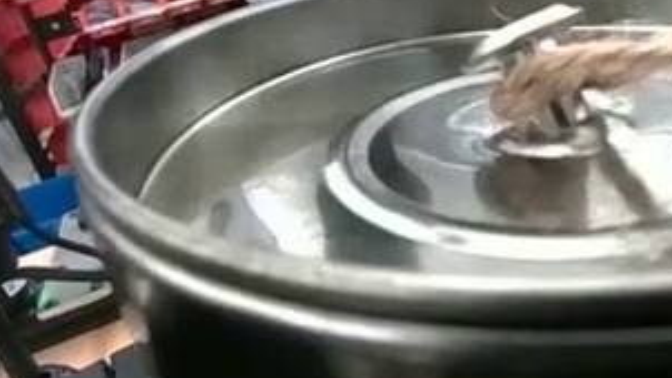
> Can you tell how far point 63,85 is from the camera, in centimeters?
223.6 centimeters
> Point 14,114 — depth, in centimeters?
247.1 centimeters
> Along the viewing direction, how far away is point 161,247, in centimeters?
6.6 centimeters
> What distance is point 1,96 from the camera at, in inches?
96.6 inches
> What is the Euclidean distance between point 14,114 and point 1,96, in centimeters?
6.4 centimeters
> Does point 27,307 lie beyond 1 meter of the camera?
no
